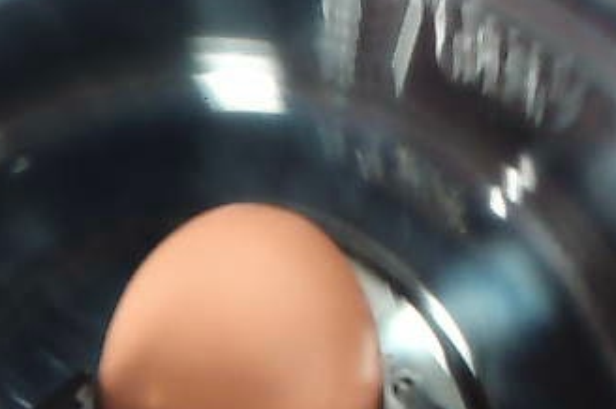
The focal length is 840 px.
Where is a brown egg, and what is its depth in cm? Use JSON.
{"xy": [241, 363], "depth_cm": 11.1}
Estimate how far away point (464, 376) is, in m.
0.19
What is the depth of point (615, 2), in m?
0.14
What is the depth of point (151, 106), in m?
0.18
